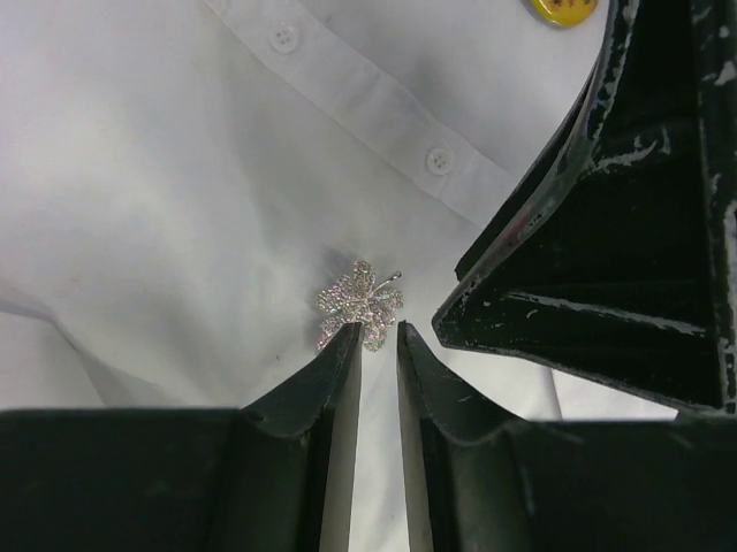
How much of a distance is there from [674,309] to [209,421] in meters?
0.100

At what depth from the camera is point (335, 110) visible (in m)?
0.182

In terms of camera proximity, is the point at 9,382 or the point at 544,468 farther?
the point at 9,382

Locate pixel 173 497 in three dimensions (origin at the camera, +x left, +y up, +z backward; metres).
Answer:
(0.014, -0.015, -0.030)

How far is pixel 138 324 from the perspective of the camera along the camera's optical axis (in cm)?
16.5

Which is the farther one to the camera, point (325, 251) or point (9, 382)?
point (325, 251)

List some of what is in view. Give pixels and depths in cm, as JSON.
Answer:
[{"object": "garment", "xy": [162, 196], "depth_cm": 16.7}, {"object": "brooch", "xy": [363, 304], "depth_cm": 18.9}]

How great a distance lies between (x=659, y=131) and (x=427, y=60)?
13.9 centimetres

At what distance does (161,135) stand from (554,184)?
0.140 m

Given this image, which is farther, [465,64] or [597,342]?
[465,64]

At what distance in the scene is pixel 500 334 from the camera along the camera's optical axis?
5.31 inches

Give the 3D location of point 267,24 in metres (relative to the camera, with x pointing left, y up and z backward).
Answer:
(0.041, 0.097, -0.172)

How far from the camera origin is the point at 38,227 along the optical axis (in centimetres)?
15.5

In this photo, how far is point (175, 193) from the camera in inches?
6.60

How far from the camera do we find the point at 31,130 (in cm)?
15.4

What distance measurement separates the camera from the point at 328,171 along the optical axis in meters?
0.183

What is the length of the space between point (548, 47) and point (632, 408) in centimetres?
17.9

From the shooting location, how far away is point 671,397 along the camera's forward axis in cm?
10.2
